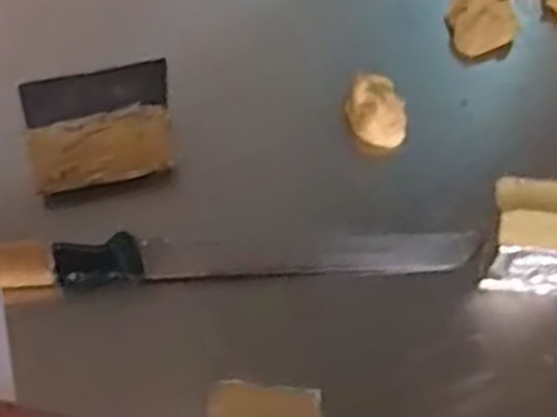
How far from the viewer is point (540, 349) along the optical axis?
0.541 meters

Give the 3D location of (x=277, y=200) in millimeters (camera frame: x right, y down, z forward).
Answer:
(-1, -5, 603)

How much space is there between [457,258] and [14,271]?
0.281 m

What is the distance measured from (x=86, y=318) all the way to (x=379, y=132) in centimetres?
22.9

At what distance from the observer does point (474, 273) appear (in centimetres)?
56.0

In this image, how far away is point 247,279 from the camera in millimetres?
572

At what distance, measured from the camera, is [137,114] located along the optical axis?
59.8cm

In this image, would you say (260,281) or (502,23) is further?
(502,23)

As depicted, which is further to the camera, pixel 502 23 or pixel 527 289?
pixel 502 23

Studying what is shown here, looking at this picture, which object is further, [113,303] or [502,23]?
[502,23]

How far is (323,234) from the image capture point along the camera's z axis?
584 mm

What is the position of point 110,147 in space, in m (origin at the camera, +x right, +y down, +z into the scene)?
(-0.113, -0.041, 0.584)

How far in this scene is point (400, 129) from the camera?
59.1cm

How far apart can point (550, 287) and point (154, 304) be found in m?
0.249

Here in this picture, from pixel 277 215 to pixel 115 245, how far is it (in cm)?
11.3

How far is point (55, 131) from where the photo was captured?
0.589 meters

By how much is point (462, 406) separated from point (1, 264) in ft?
0.970

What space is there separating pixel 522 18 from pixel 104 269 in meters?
0.352

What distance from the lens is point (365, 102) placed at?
591 millimetres

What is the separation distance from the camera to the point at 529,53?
2.127ft

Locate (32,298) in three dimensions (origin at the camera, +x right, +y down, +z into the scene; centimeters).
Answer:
(-15.8, 5.8, 55.6)
